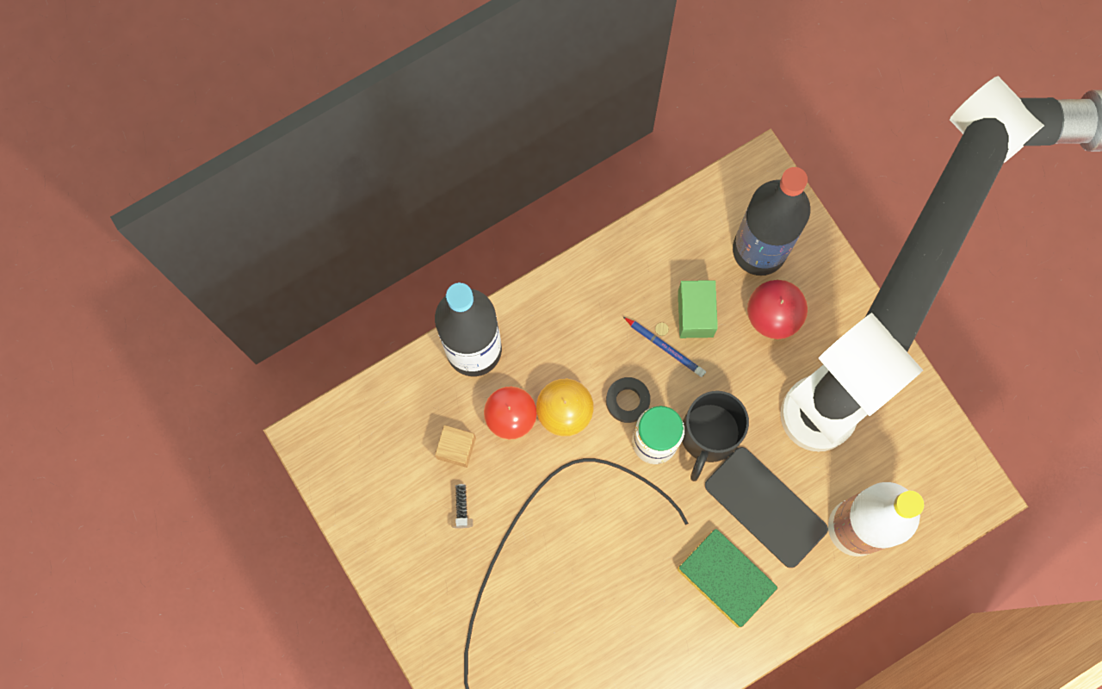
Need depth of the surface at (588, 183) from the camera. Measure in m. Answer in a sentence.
It's 2.67 m away.

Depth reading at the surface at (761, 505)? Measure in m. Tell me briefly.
About 1.93 m.

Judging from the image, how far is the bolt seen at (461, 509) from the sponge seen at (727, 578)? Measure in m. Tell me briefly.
0.36 m

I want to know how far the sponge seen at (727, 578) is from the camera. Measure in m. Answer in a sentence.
I'd say 1.89 m.

